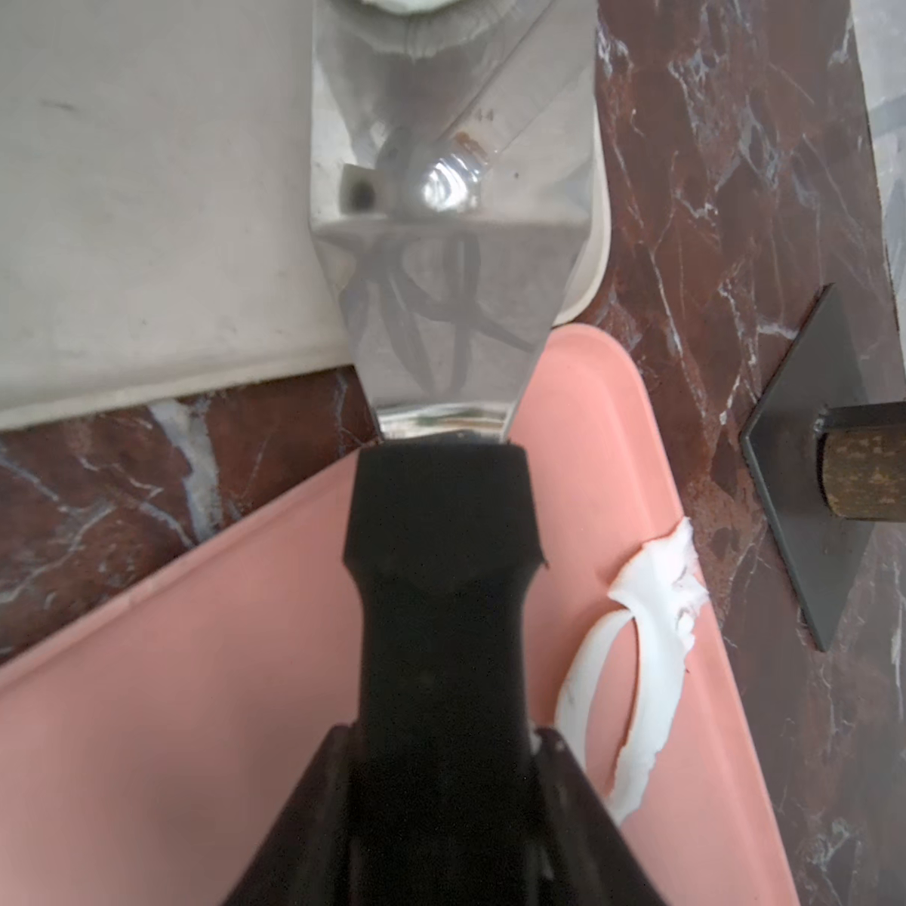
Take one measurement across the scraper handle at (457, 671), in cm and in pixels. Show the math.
Physical span ≈ 2.4 cm
Opposite edges: (361, 671), (522, 671)
Span in the image = 522 − 361 = 161 px
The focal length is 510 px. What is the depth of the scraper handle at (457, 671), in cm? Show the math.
Depth = focal length × physical span / span in the image = 510 × 2.4 / 161 = 7.6 cm
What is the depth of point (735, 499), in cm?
23.8
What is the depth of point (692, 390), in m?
0.218
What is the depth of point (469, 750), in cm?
7.2
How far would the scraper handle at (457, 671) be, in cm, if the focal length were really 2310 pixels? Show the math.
Depth = focal length × physical span / span in the image = 2310 × 2.4 / 161 = 34.4 cm
